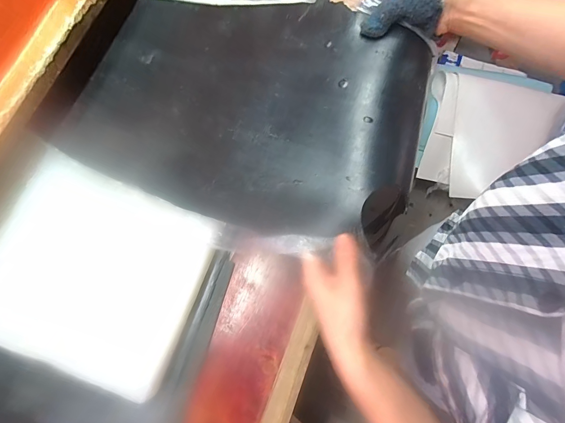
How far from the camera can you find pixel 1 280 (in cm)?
42.5

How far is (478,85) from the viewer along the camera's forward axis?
1.152 metres

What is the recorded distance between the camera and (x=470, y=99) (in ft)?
3.791

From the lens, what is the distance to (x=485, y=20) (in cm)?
34.8

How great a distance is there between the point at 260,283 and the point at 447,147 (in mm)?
1048

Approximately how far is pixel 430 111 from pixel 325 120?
970mm

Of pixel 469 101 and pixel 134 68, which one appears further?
pixel 469 101

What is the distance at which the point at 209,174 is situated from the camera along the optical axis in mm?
416

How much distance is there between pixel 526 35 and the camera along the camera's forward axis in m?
0.336

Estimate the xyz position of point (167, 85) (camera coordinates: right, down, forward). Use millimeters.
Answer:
(-164, -181, 467)

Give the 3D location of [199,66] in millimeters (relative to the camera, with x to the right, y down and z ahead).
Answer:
(-118, -209, 465)

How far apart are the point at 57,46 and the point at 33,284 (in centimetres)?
30.1

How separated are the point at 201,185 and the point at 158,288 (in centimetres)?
14.8

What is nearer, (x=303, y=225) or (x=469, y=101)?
(x=303, y=225)

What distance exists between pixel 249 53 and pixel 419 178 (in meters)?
1.008

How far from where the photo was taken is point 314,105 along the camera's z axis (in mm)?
401

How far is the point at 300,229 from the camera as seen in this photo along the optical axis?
352 mm

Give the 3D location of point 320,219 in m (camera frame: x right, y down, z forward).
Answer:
(0.042, 0.009, 0.357)

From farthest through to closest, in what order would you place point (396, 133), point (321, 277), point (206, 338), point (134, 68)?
point (134, 68), point (206, 338), point (396, 133), point (321, 277)

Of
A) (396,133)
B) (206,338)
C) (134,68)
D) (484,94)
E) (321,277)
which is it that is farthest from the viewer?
(484,94)

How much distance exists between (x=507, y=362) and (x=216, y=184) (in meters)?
0.332

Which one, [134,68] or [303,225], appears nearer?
[303,225]

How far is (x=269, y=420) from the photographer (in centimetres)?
39.3
